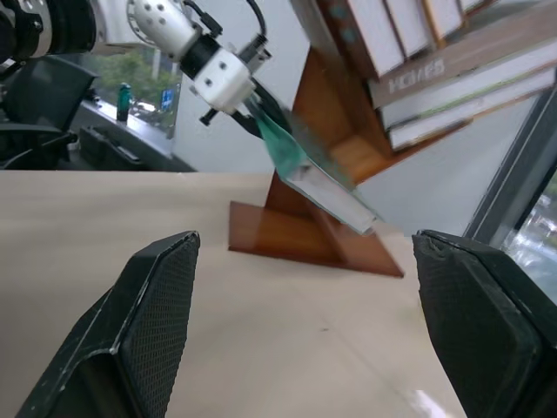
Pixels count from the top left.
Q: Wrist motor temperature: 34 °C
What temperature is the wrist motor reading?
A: 34 °C
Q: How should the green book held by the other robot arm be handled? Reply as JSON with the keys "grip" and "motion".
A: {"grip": "hold it firmly across both covers", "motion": "move it slowly and keep it clear of the shelf and the other books"}
Q: Depth to the spot at (153, 402), please. (in inches) Number only.
A: 2.6
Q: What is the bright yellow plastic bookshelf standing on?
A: A pale tabletop, but the shelf is brown wood.
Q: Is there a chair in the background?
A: Yes, there is a dark chair in the background on the left.
